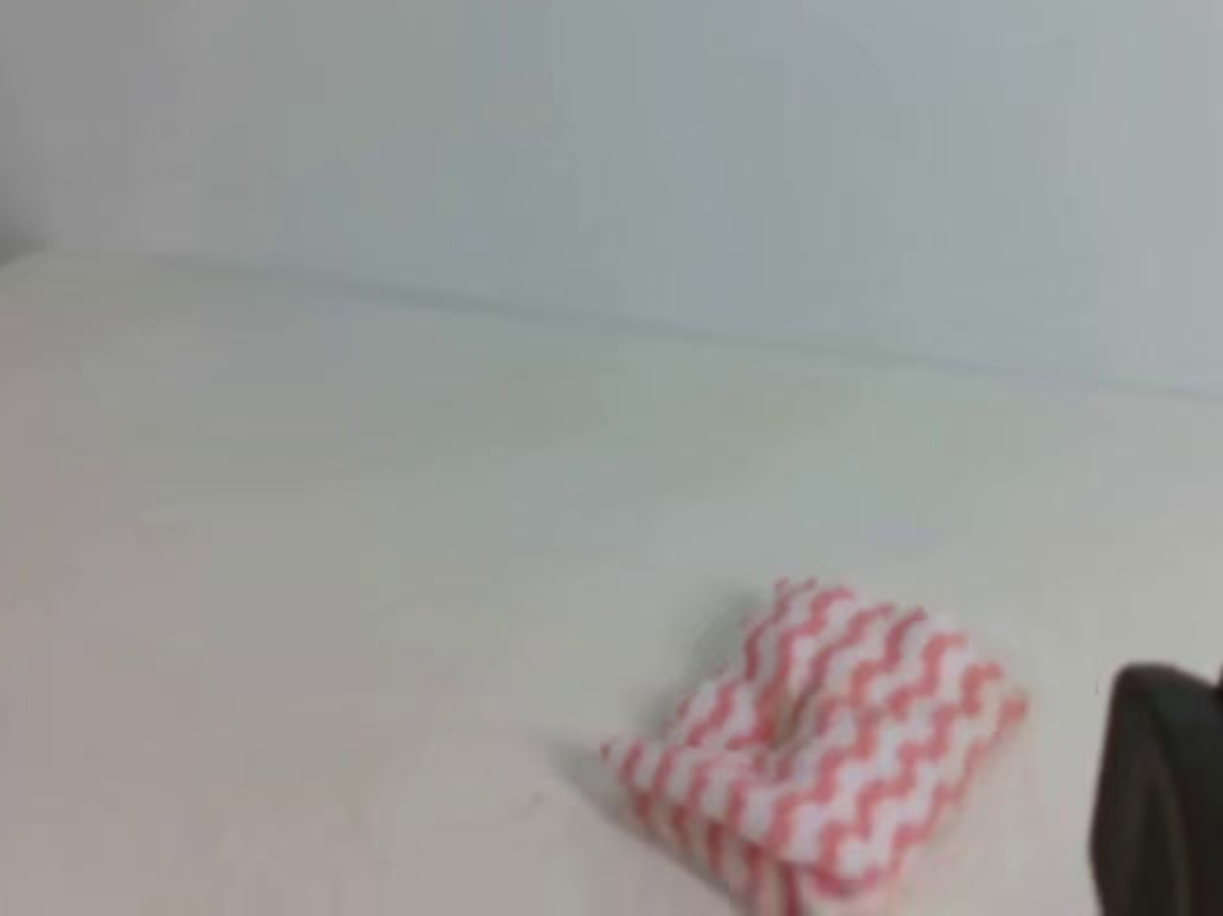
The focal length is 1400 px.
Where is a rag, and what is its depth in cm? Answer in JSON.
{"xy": [820, 764], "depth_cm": 39.8}
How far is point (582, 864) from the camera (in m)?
0.404
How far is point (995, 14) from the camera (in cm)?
54.3
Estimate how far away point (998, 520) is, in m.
0.526
